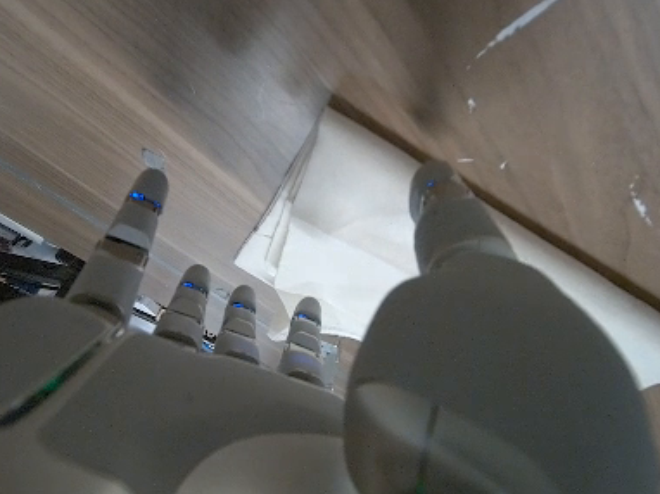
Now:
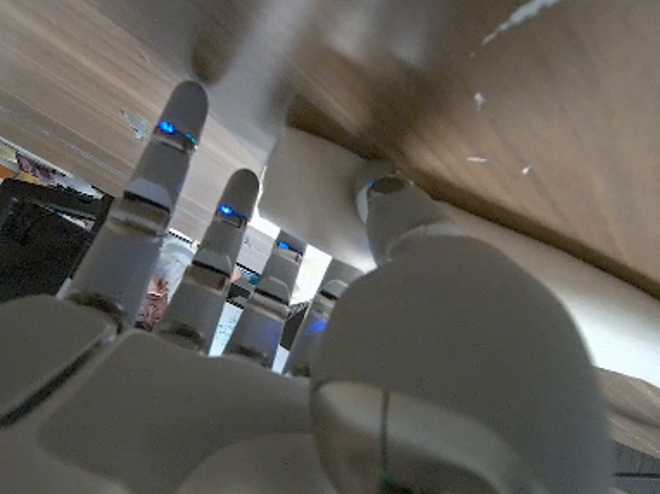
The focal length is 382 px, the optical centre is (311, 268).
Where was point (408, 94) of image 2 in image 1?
[417, 104]
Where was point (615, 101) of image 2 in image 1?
[564, 96]
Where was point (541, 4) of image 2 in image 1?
[516, 27]
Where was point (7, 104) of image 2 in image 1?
[7, 155]
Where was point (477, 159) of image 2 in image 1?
[466, 160]
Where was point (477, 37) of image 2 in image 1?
[472, 52]
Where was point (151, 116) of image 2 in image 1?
[172, 151]
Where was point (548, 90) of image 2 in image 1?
[519, 91]
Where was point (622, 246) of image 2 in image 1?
[576, 231]
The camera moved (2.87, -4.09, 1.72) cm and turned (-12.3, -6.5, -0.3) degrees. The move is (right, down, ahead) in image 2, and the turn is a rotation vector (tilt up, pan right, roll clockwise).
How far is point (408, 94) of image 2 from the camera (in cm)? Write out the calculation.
Match in image 1: (417, 104)
Lens distortion: small, but non-square pixels can throw off triangulation
Depth by eye: about 10.6 cm
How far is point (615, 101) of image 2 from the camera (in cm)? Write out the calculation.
Match in image 1: (564, 96)
Lens distortion: small, but non-square pixels can throw off triangulation
Depth by eye: about 8.1 cm
